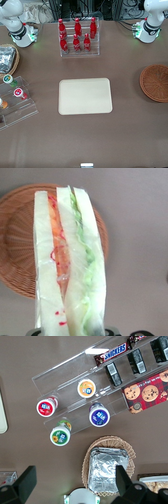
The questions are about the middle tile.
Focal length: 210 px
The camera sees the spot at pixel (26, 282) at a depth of 0.574m.
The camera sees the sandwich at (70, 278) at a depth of 0.133m.
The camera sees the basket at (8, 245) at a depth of 0.554m.
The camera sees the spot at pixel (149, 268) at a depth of 0.597m.
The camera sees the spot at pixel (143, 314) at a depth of 0.650m.
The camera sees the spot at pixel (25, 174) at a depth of 0.510m.
